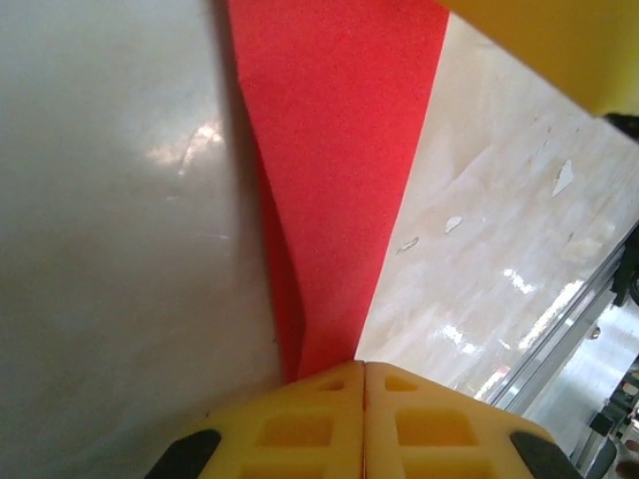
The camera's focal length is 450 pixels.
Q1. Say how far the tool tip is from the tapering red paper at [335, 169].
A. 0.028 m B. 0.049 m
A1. B

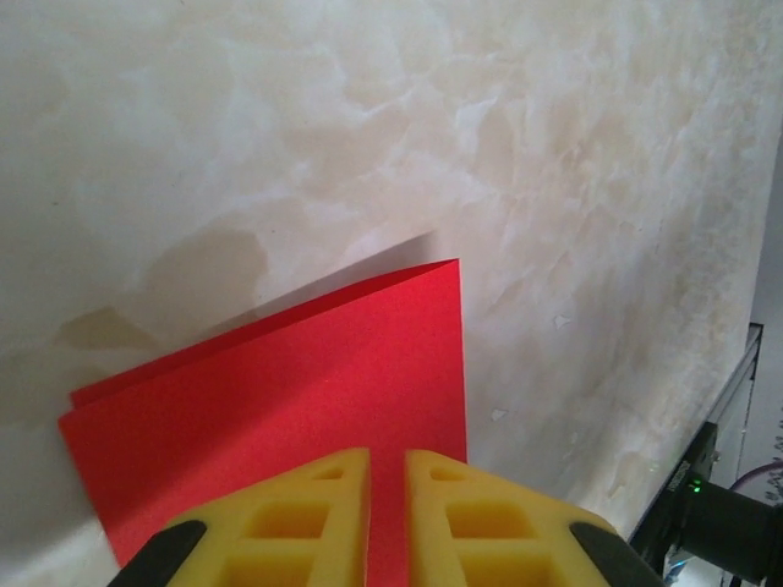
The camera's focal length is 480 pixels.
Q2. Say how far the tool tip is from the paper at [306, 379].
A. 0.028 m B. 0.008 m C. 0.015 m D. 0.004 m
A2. A

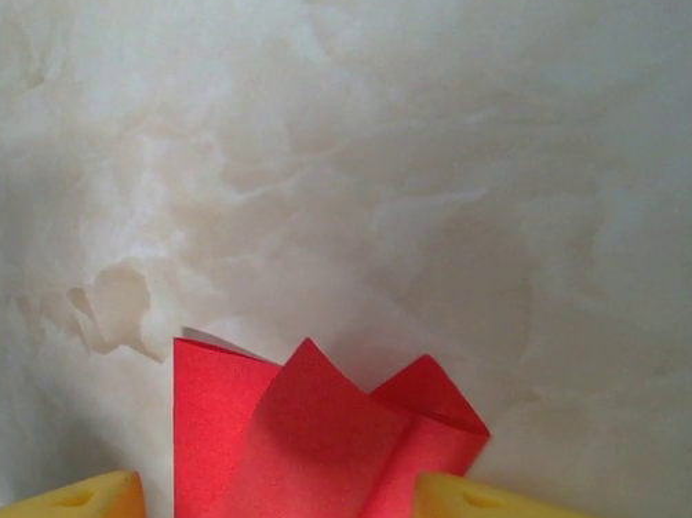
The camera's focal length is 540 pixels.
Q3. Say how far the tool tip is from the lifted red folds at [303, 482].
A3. 0.021 m

